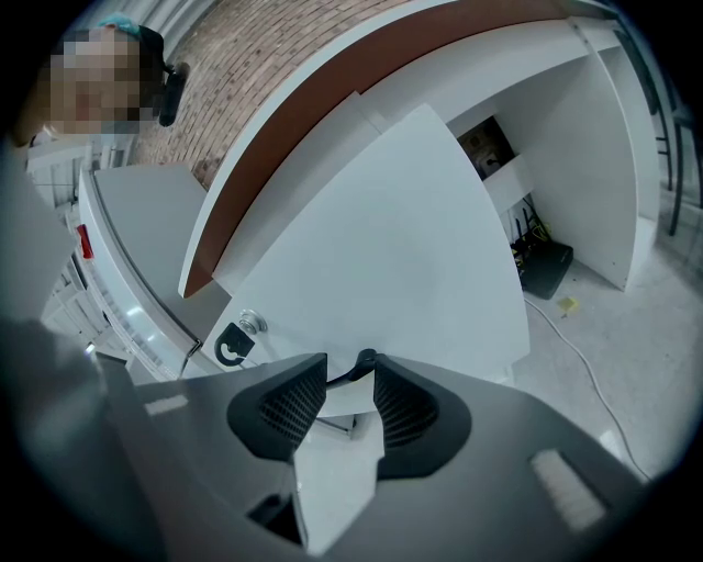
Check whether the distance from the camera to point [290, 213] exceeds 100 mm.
yes
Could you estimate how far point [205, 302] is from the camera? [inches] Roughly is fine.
That's 17 in.
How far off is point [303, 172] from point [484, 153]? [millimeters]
It's about 742 mm.
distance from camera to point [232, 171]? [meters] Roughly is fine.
Its depth is about 0.10 m.
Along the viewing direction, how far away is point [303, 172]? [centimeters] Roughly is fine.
Depth: 15 cm.
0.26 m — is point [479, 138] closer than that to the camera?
no
